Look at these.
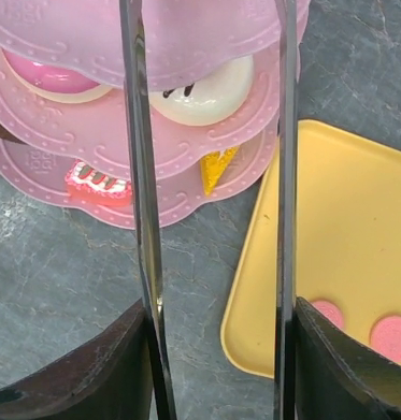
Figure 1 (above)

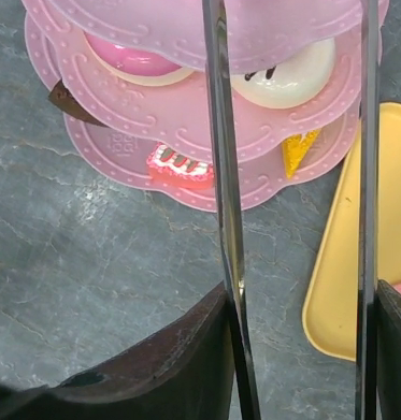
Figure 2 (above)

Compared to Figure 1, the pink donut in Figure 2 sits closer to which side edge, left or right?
right
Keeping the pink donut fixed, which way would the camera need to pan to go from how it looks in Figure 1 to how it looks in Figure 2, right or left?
left
